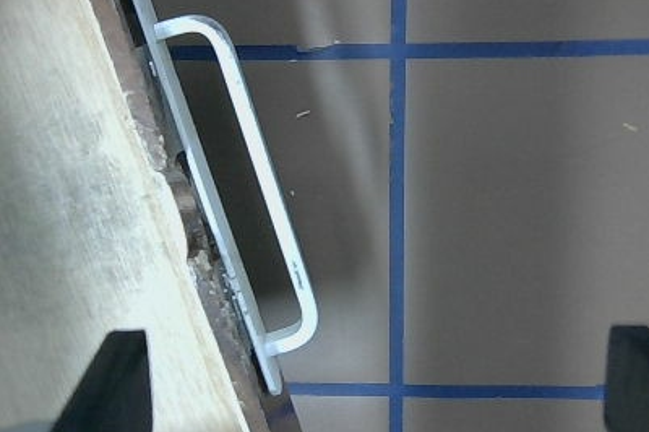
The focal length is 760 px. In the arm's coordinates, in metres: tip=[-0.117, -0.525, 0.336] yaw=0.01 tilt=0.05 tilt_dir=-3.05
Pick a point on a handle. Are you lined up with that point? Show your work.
Handle: at (271, 343)
Spot straight below the gripper: (377, 110)
Gap right in the picture ≈ -0.051 m
Gap up in the picture ≈ -0.090 m
Picture right, in the arm's axes = (cos(yaw), sin(yaw)) = (cos(0.01), sin(0.01)) = (1.000, 0.010)
Picture up, in the arm's axes = (-sin(yaw), cos(yaw)) = (-0.010, 1.000)
Move = gap right × picture right + gap up × picture up = -0.051 × (1.000, 0.010) + (-0.090) × (-0.010, 1.000) = (-0.050, -0.091) m
Target = tip + move = (-0.117, -0.525) + (-0.050, -0.091) = (-0.167, -0.616) m
Distance to move = √((-0.050)² + (-0.091)²) = 0.104 m
Lined up (within 0.02 m)? 0.104 ≥ 0.02, so no
